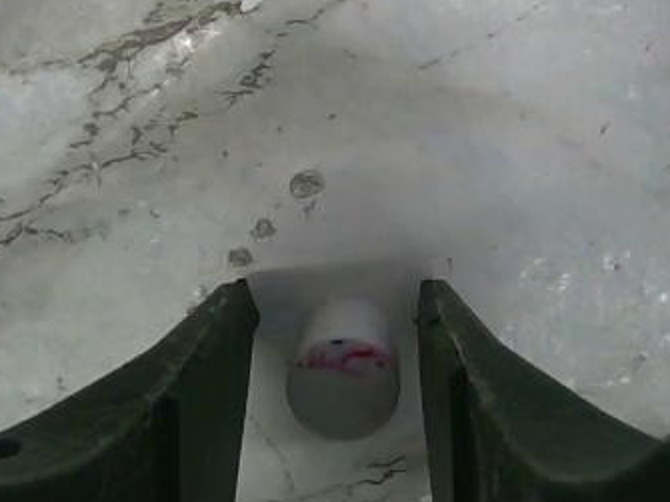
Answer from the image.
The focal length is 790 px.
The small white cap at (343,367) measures 1.9 centimetres across.
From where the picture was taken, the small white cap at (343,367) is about 13.4 centimetres away.
